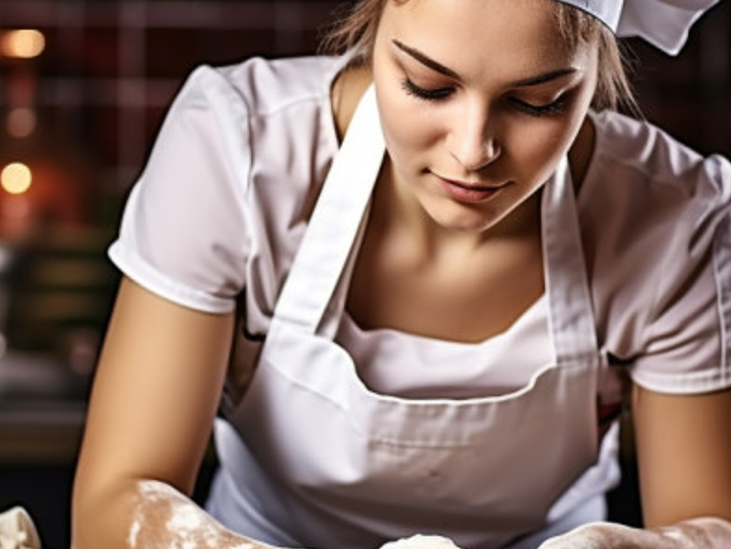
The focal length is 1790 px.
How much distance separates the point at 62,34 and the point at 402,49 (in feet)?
7.65

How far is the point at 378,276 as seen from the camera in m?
1.68

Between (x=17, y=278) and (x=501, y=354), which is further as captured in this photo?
(x=17, y=278)

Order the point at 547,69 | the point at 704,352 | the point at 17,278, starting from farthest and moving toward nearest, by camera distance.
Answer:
1. the point at 17,278
2. the point at 704,352
3. the point at 547,69

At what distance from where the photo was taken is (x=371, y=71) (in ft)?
5.53

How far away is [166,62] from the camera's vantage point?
362cm

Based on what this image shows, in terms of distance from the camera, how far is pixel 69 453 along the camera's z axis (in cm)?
274

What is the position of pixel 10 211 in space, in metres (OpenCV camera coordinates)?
(-0.69, -0.12, 3.51)

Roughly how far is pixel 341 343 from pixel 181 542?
307mm

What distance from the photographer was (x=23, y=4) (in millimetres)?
3611

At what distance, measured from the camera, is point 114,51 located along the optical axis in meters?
3.62

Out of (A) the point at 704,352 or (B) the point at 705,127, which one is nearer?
(A) the point at 704,352

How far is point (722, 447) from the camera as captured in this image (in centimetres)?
160

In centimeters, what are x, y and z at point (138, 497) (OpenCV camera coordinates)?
(-19, 18, 148)

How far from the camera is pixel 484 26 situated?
54.2 inches

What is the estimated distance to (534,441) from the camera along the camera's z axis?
1.68m

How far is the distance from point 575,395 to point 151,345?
40cm

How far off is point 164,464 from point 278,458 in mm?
223

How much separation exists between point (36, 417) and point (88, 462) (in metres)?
1.31

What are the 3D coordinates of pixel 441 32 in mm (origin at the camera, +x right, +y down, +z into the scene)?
(59, -186, 1380)

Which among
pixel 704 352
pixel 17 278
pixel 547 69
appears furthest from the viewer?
pixel 17 278

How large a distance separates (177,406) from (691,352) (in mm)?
469
